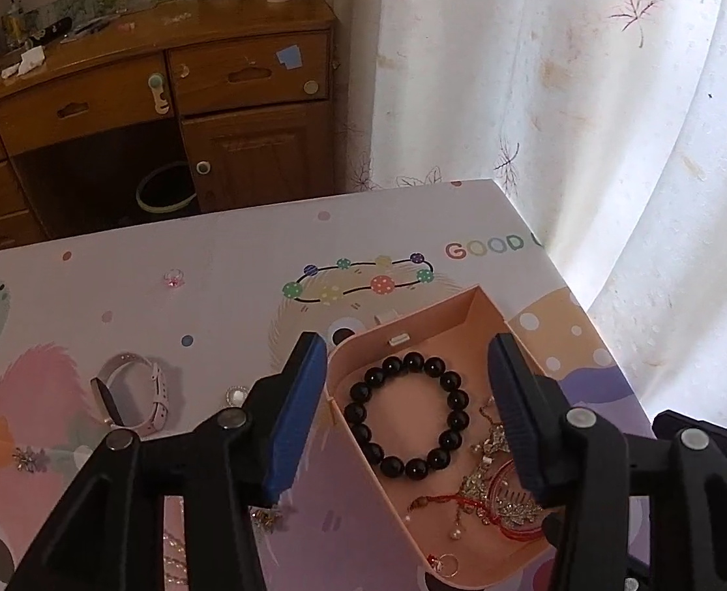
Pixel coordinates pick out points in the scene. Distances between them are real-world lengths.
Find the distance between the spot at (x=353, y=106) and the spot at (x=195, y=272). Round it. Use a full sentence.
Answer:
The actual distance between the spot at (x=353, y=106) and the spot at (x=195, y=272) is close to 0.49 m.
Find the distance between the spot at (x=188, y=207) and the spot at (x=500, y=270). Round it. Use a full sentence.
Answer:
The actual distance between the spot at (x=188, y=207) and the spot at (x=500, y=270) is close to 0.96 m.
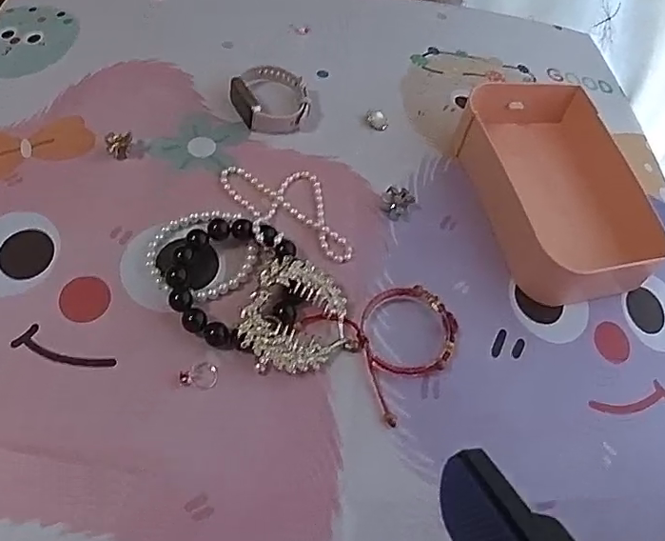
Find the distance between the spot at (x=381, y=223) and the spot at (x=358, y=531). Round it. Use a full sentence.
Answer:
The actual distance between the spot at (x=381, y=223) and the spot at (x=358, y=531) is close to 0.21 m.
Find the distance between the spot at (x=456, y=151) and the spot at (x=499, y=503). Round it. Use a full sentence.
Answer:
The actual distance between the spot at (x=456, y=151) and the spot at (x=499, y=503) is close to 0.40 m.
